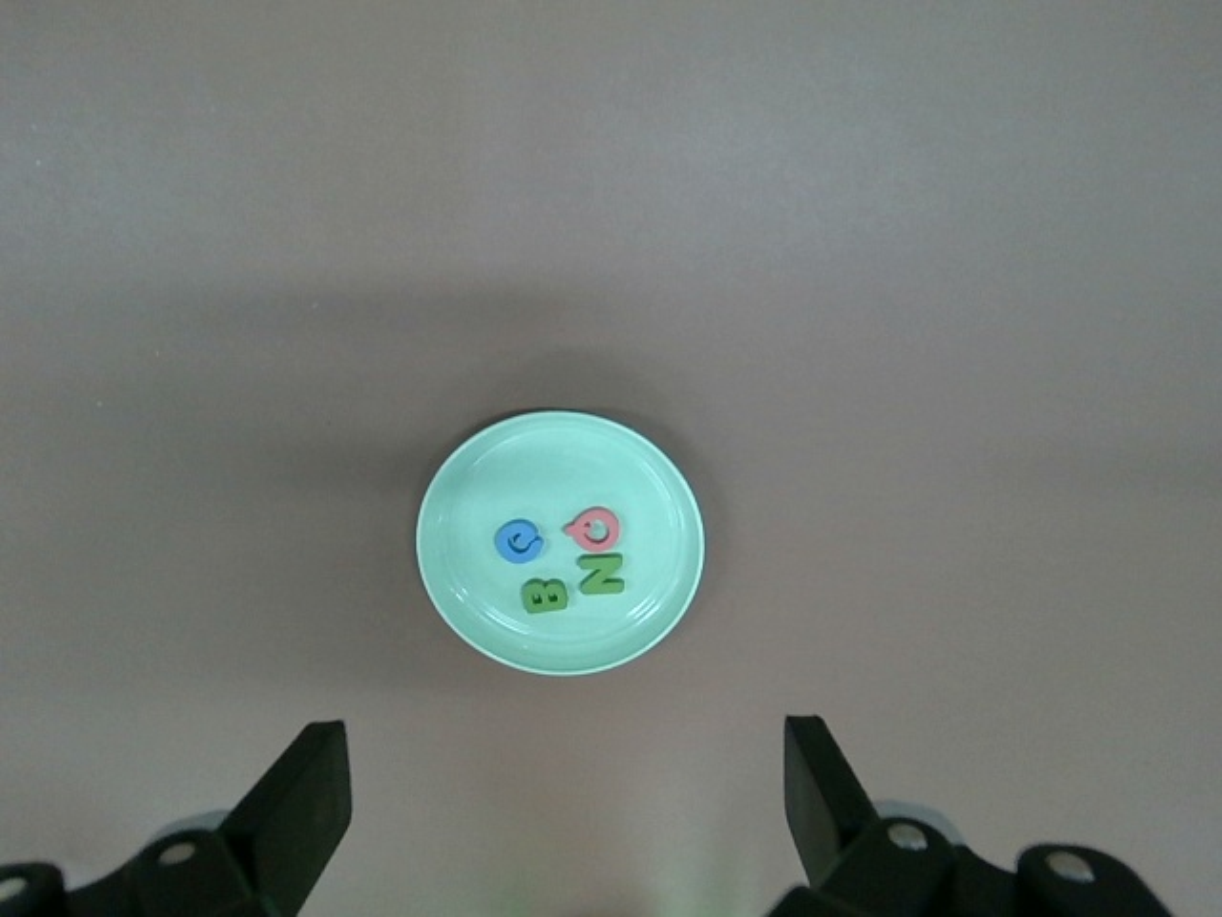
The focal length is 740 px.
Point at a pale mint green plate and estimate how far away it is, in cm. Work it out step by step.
Position in the image: (548, 467)
Edges: (417, 543), (703, 543)
Size in pixels = 703 - 417 = 286 px
Real size ~ 19.8 cm
Distance = focal length * real size / size in pixels = 740 * 19.8 / 286 = 51.2 cm
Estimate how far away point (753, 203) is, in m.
0.47
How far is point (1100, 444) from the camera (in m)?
0.51
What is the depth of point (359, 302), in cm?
48.6
